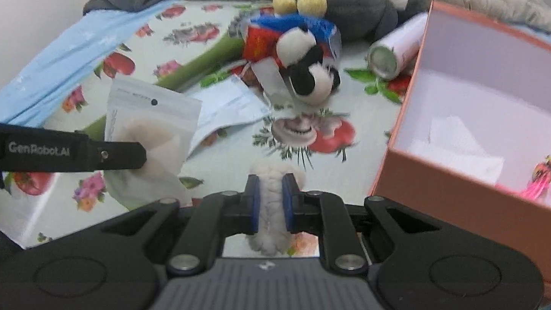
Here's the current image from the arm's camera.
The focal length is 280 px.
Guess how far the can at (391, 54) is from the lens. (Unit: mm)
387 mm.
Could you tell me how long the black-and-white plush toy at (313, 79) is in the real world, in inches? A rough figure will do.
It measures roughly 4 in.
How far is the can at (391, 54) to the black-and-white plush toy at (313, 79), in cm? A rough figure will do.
Estimated: 14 cm.
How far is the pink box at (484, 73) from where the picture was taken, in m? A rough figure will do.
I'd estimate 0.36 m.
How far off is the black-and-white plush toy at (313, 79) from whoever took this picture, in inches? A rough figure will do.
It's about 14 in away.
